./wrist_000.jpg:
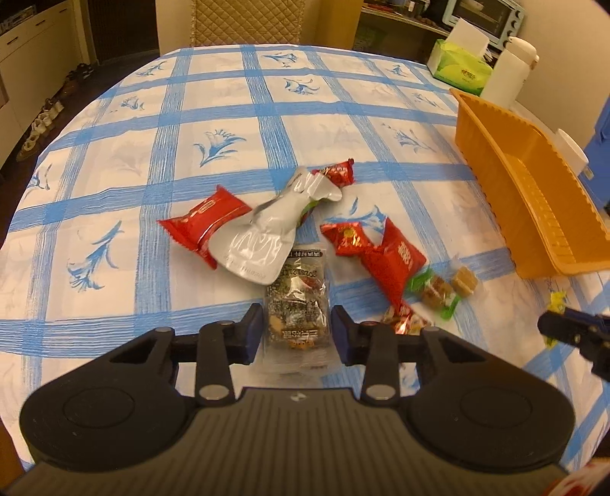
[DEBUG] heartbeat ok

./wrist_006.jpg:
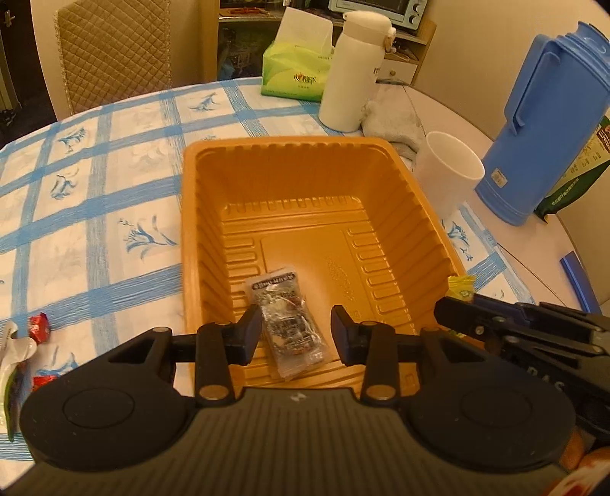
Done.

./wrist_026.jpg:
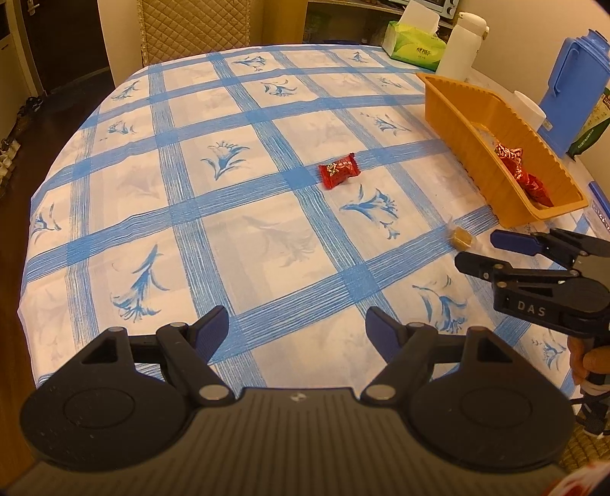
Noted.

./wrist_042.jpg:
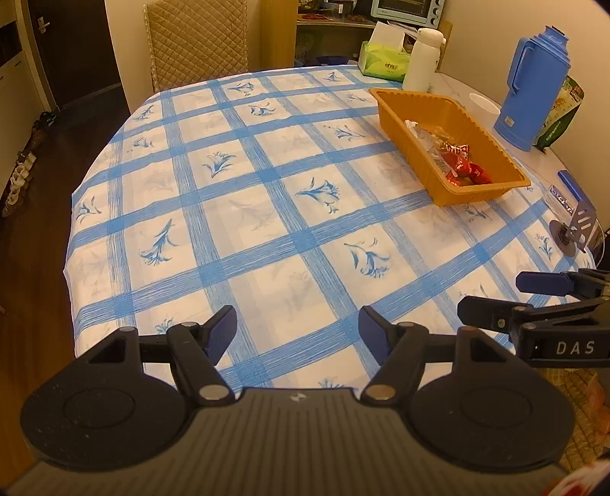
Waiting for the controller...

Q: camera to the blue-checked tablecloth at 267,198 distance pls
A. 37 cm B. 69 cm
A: A.
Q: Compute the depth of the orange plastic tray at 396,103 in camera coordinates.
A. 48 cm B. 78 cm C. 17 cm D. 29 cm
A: A.
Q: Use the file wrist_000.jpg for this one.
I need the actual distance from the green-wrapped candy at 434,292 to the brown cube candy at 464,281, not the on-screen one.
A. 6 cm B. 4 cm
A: B.
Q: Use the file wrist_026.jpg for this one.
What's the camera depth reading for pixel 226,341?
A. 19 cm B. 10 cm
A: A.
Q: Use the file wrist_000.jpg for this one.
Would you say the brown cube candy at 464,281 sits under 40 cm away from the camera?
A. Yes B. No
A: A.
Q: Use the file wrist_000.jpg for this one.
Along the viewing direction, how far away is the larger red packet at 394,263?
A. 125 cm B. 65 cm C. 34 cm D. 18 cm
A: D.
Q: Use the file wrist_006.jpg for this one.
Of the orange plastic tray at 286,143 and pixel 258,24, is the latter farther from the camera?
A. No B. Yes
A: B.
